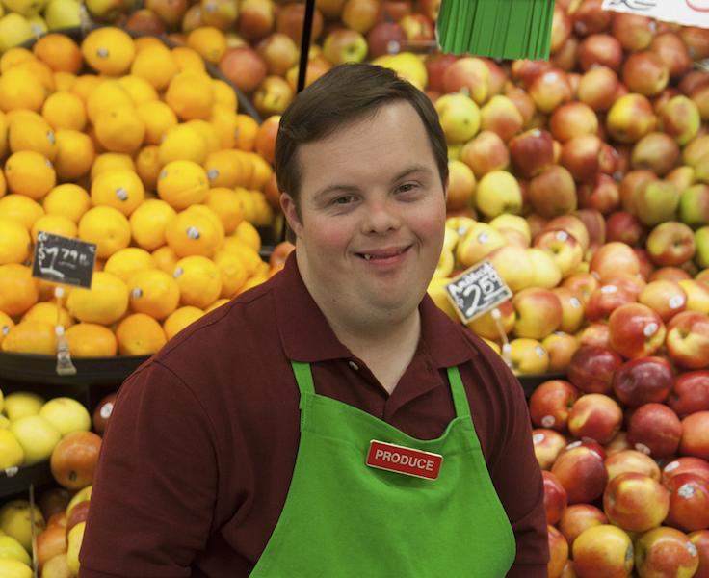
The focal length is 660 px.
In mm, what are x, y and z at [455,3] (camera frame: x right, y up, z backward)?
(318, 902, -2086)

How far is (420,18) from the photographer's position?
321 cm

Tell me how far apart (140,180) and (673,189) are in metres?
2.38

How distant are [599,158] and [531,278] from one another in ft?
2.74

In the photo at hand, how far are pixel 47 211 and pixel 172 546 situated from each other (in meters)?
1.60

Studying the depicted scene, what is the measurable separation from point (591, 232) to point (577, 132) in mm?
488

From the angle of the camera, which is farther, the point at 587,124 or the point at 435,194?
the point at 587,124

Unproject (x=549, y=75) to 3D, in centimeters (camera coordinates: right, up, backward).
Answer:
(96, 104, -323)

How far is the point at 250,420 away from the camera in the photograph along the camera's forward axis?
1.25 m

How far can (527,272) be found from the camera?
106 inches

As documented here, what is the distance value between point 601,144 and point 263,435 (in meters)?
2.49

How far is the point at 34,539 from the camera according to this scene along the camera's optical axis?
194 cm

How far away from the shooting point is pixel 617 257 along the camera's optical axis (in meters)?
2.96

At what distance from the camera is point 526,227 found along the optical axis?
305 centimetres

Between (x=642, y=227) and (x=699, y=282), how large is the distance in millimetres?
504

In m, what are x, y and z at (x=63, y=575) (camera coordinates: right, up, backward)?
(-0.80, -0.79, -1.82)

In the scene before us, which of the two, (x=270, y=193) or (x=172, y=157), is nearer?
(x=172, y=157)

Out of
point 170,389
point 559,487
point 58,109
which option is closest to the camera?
point 170,389

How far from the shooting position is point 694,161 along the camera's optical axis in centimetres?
321

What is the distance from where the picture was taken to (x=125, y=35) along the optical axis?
2.75 metres

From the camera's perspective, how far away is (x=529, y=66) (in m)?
3.29

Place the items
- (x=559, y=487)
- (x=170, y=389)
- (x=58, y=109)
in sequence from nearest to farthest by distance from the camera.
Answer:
(x=170, y=389), (x=559, y=487), (x=58, y=109)

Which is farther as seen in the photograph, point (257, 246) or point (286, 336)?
point (257, 246)
